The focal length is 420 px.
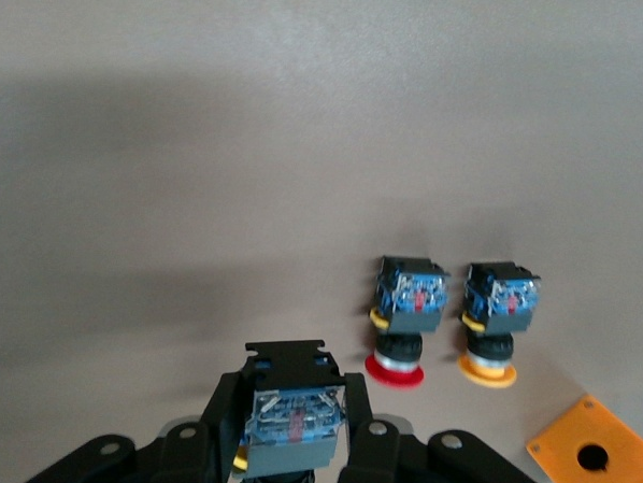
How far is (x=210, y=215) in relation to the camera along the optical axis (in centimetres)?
22.3

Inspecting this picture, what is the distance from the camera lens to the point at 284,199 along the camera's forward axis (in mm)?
229

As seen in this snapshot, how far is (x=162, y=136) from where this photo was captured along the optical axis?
20.4 cm

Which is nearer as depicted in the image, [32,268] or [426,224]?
[32,268]

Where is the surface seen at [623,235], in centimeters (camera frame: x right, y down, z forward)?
(21.1, -0.5, 28.9)

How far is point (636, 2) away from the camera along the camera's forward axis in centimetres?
23.0

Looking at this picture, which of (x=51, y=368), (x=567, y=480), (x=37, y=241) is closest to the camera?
(x=37, y=241)

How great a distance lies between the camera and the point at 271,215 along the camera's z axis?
0.756 feet

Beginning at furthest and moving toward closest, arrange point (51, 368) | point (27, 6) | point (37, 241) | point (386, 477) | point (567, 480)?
point (567, 480) → point (51, 368) → point (37, 241) → point (27, 6) → point (386, 477)

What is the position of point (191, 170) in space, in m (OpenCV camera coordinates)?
(-0.066, -0.036, 0.213)

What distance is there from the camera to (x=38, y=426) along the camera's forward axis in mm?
247

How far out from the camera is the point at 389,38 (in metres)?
0.210

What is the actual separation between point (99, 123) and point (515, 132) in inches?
8.84

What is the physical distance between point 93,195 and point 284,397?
0.467 feet

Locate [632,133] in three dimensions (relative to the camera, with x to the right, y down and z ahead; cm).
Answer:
(19.7, -6.8, 26.1)

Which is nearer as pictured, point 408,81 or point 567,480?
point 408,81

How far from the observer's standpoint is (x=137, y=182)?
20.9 centimetres

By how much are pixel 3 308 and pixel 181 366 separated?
99 mm

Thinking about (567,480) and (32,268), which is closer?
(32,268)

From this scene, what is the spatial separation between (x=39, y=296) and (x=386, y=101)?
212 mm

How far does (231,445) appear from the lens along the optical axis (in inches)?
5.29

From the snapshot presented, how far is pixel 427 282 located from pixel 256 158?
0.381 ft

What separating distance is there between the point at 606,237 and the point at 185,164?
0.281 meters
